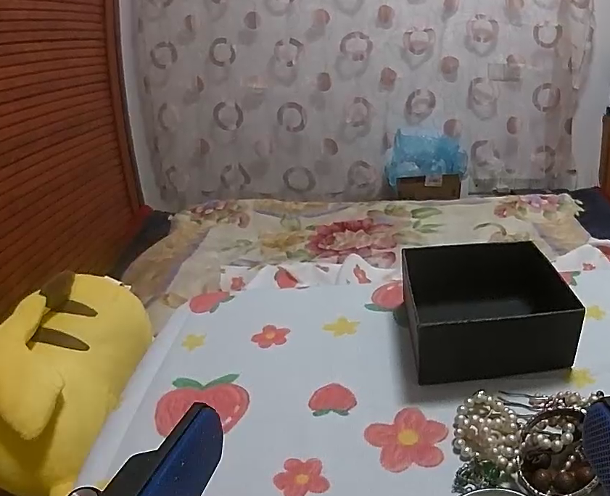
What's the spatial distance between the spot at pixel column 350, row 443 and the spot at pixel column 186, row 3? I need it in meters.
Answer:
2.258 meters
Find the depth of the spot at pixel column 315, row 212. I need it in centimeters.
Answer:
150.4 centimeters
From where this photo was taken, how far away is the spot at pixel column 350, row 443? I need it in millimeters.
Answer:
278 millimeters
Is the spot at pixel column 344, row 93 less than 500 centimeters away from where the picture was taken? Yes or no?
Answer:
yes
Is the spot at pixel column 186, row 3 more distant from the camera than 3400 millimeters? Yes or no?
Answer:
no
